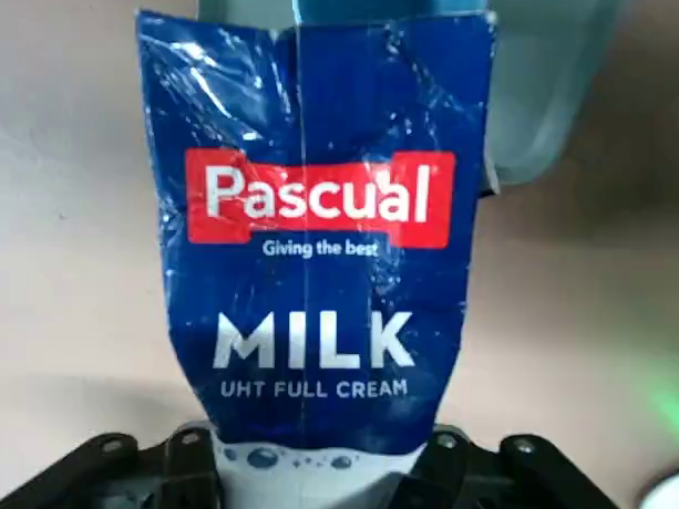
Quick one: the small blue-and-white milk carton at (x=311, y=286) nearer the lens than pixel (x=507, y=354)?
yes
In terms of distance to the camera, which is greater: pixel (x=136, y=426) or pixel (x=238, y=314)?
pixel (x=136, y=426)
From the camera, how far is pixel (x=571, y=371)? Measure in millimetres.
434
